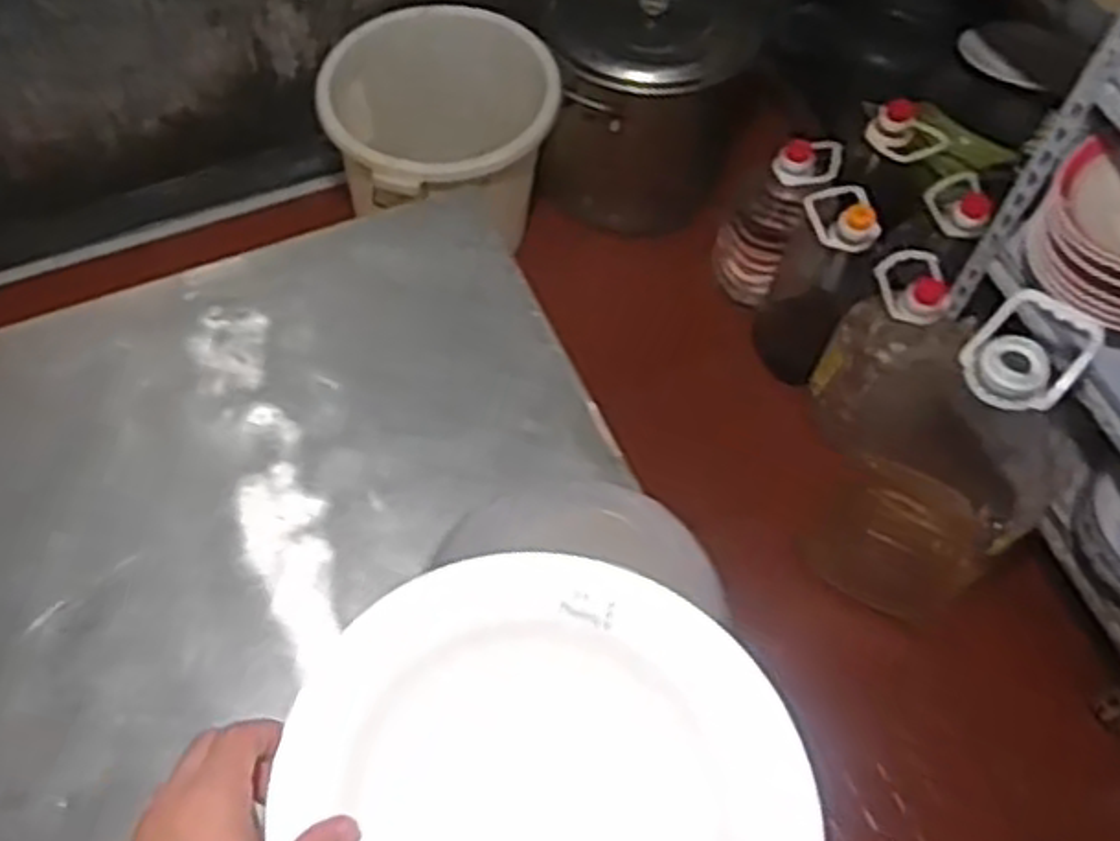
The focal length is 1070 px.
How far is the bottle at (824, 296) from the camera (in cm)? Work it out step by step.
Edges: (861, 187), (779, 381)
Physical span: about 33.7 cm
Span in the image = sqrt((861 - 779)^2 + (381 - 187)^2) = 211 px
Depth = focal length * physical span / span in the image = 1070 * 33.7 / 211 = 170.9 cm
